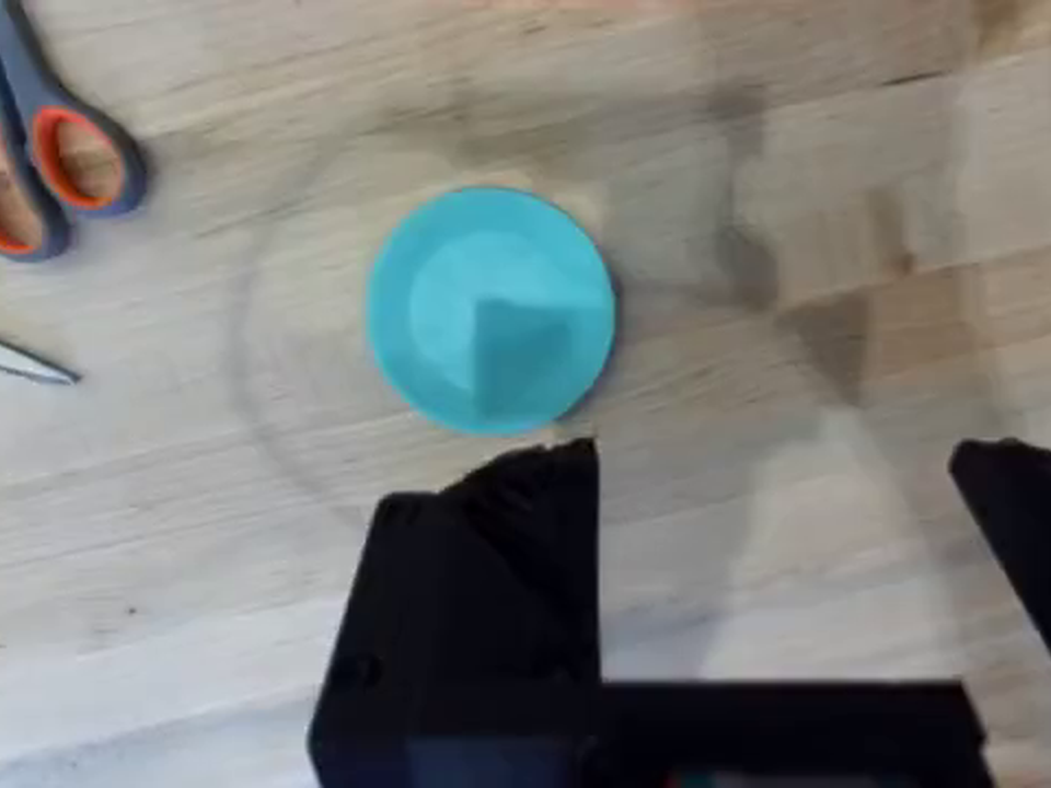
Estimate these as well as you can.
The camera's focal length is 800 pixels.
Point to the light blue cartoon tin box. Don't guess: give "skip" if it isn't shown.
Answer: skip
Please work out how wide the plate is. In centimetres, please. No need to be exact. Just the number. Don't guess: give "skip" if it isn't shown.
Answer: 11
